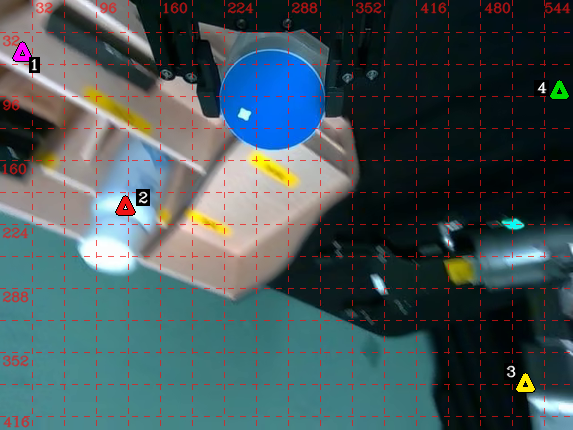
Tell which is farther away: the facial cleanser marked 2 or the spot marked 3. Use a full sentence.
From the camera's viewpoint, the farther of the facial cleanser marked 2 and the spot marked 3 is the spot marked 3.
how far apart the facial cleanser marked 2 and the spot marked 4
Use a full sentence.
The vector from the facial cleanser marked 2 to the spot marked 4 has a length of 401 mm.
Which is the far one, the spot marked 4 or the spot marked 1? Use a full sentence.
Of the spot marked 4 and the spot marked 1, the camera is farther from the spot marked 4.
